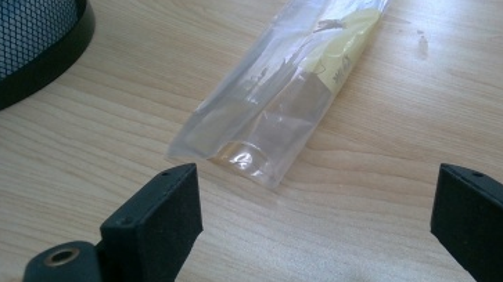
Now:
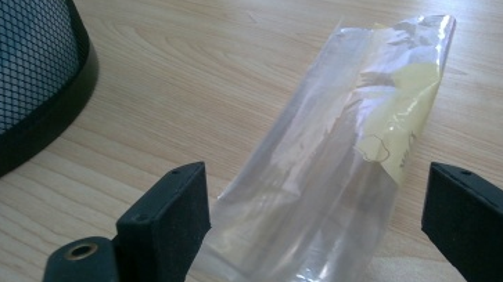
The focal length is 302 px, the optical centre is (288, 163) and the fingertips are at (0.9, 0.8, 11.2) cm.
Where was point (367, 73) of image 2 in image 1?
[323, 21]
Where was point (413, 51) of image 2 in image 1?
[362, 1]
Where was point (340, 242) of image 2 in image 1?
[282, 131]
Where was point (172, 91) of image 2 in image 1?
[158, 38]
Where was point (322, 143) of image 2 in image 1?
[279, 70]
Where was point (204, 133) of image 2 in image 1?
[185, 68]
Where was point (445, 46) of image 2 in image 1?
out of view
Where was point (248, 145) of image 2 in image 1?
[220, 76]
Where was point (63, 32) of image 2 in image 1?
out of view
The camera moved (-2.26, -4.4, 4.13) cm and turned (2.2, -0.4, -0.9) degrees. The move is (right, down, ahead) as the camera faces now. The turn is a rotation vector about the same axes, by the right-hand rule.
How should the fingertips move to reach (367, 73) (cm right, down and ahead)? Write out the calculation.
Match in image 1: (323, 21)
Lens distortion: small
With the camera's turn undone = (323, 21) rotated by (-2.2, 0.4, 0.9) degrees = (327, 35)
Disparity in x = 327 - 367 = -40 px
Pixels from centre = 327 - 288 = 39 px
Depth = (focal length × move right - pixels from centre × move ahead) / disparity = (302 × (-2.26) - 39 × 4.13) / (-40) = (-682.52 - 161.07) / (-40) = -843.59 / (-40) = 21.1 cm
Right of the camera = (x - centre x) × depth / focal length = (367 - 288) × 21.1 / 302 = 5.5 cm
Down from the camera = (y - centre y) × depth / focal length = (73 - 163) × 21.1 / 302 = -6.3 cm
Offset = (right, down, depth) - fingertips = (5.5, -6.3, 21.1) - (0.9, 0.8, 11.2) = (4.6, -7.1, 9.9) cm
Is that point where the fingertips would close? no
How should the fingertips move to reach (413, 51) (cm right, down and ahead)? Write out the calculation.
Match in image 1: (362, 1)
Lens distortion: small
With the camera's turn undone = (362, 1) rotated by (-2.2, 0.4, 0.9) degrees = (365, 17)
Disparity in x = 365 - 413 = -48 px
Pixels from centre = 365 - 288 = 77 px
Depth = (focal length × move right - pixels from centre × move ahead) / disparity = (302 × (-2.26) - 77 × 4.13) / (-48) = (-682.52 - 318.01) / (-48) = -1000.53 / (-48) = 20.8 cm
Right of the camera = (x - centre x) × depth / focal length = (413 - 288) × 20.8 / 302 = 8.6 cm
Down from the camera = (y - centre y) × depth / focal length = (51 - 163) × 20.8 / 302 = -7.7 cm
Offset = (right, down, depth) - fingertips = (8.6, -7.7, 20.8) - (0.9, 0.8, 11.2) = (7.7, -8.5, 9.6) cm
Is that point where the fingertips would close? no
